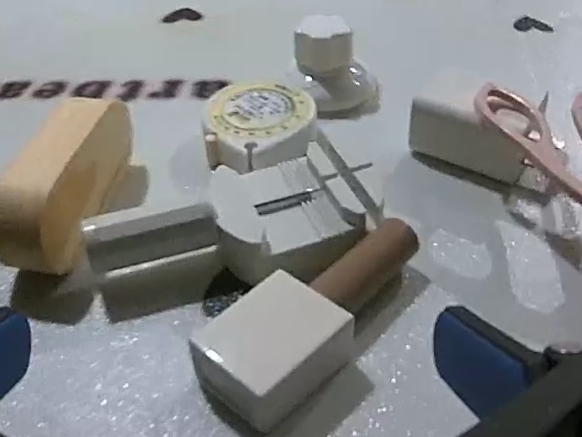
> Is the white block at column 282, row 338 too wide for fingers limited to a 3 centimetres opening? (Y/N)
Y
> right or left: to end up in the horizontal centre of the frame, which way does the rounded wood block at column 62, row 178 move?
right
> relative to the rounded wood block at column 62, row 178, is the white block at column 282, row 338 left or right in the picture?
right
